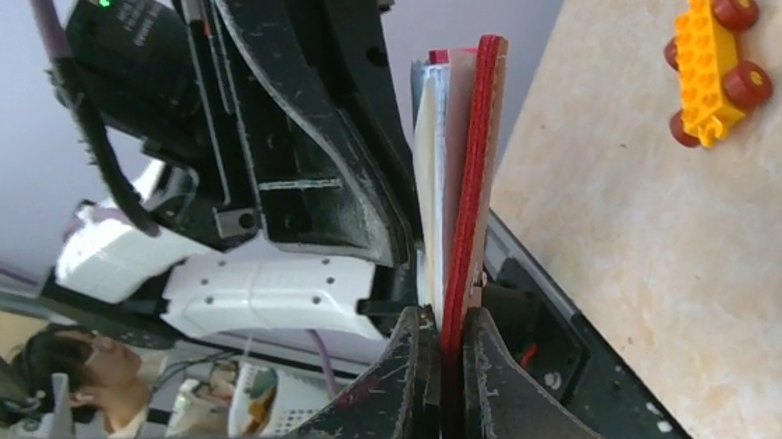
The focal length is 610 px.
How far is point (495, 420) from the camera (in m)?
0.080
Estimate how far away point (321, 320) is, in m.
0.497
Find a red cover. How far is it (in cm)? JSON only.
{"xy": [462, 295], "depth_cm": 11.6}
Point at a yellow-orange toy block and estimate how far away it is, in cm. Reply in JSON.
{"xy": [705, 42], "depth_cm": 38.1}
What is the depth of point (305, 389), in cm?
88.0
